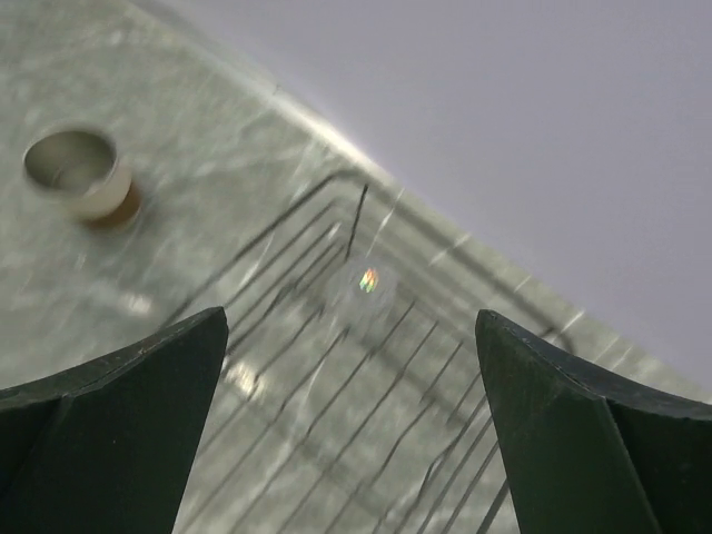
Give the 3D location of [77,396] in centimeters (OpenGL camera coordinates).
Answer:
(-5.0, -2.3, -7.5)

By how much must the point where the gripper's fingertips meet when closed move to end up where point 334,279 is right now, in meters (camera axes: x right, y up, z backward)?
(-0.026, 0.003, -0.310)

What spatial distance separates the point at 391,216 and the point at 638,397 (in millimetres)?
430

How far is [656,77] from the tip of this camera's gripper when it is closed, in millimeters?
268

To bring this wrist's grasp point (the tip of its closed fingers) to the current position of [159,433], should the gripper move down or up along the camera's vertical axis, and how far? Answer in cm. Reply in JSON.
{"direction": "down", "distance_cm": 2.2}

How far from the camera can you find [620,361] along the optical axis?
467mm

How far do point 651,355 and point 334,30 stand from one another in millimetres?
474

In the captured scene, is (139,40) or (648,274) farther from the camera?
(139,40)

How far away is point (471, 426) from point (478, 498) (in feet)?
0.206

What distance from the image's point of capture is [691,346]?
0.434 meters

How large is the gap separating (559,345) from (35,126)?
2.035ft

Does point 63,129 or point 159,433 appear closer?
point 159,433

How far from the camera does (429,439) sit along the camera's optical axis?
16.19 inches

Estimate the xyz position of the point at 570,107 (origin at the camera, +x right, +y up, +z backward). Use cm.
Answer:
(15.5, 11.8, -32.6)

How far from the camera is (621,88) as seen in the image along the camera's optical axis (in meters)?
0.294

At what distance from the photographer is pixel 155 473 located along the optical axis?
101 mm

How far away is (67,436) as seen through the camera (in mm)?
72

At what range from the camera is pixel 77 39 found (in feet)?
1.741

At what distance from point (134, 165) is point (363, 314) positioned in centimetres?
29.9

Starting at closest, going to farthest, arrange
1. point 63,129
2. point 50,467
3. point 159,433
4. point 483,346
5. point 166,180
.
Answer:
point 50,467 < point 159,433 < point 483,346 < point 63,129 < point 166,180

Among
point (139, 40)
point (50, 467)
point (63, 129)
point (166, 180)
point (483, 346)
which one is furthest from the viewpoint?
point (139, 40)

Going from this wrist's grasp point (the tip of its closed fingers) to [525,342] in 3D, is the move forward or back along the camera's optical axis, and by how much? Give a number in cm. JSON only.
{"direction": "back", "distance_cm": 4.1}

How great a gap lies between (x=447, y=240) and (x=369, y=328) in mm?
137

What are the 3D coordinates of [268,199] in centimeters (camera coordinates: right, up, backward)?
(-10.6, 7.2, -48.4)

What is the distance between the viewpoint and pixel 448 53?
356 mm

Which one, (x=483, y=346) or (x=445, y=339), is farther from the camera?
(x=445, y=339)

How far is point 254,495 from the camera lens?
1.229 feet
